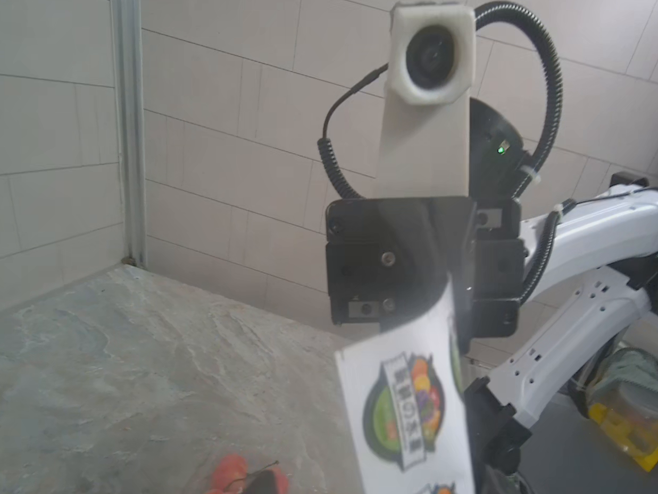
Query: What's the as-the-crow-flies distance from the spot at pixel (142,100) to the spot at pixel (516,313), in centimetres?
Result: approximately 78.3cm
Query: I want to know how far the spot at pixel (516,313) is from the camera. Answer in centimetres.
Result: approximately 18.1cm
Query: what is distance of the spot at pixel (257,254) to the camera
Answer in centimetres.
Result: approximately 79.1cm
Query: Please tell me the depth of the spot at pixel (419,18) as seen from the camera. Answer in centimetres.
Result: approximately 15.4cm
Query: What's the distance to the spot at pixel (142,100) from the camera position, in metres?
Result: approximately 0.757m
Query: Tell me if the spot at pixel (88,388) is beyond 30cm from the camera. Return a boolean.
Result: true
